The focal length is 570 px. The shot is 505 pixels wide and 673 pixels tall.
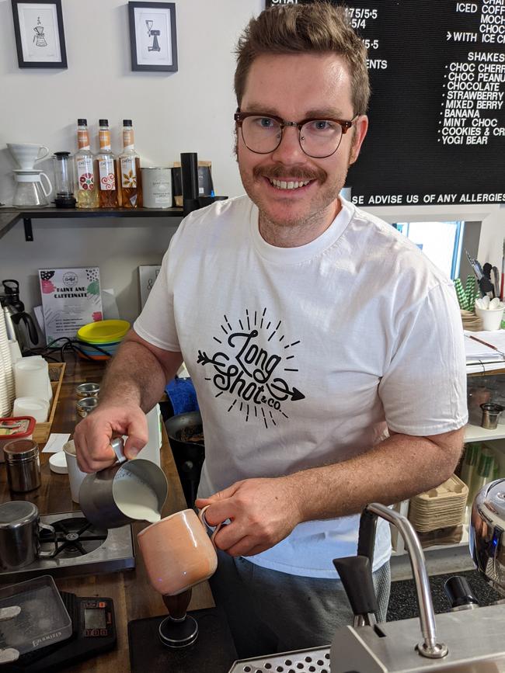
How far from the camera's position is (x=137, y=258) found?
2303 mm

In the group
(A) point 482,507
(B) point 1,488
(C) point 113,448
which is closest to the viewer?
(A) point 482,507

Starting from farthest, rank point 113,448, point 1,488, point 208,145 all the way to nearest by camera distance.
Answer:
1. point 208,145
2. point 1,488
3. point 113,448

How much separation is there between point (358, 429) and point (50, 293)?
148 centimetres

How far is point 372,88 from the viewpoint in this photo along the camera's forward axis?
2250mm

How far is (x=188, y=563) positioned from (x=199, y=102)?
1.82 m

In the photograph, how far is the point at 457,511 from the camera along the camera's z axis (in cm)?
236

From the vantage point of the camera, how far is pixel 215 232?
4.40 ft

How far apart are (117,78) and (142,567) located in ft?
5.55

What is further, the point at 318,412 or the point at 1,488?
the point at 1,488

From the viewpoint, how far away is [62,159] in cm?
207

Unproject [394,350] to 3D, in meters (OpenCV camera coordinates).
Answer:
(0.27, 0.03, 1.11)

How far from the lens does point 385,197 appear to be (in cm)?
241

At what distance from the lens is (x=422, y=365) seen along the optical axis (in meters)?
1.08

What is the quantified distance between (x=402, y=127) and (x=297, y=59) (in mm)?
1400

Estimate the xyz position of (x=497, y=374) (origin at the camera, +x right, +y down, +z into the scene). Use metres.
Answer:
(0.94, 0.15, 2.20)

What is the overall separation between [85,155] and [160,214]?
0.34 meters

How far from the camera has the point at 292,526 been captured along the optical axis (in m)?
0.96

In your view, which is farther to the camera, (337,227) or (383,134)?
(383,134)

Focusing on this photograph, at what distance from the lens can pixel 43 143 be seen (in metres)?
2.09

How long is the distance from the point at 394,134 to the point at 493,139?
0.47 m

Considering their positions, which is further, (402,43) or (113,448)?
(402,43)

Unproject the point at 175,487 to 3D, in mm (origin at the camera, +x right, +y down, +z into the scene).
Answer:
(-189, 371, 1405)
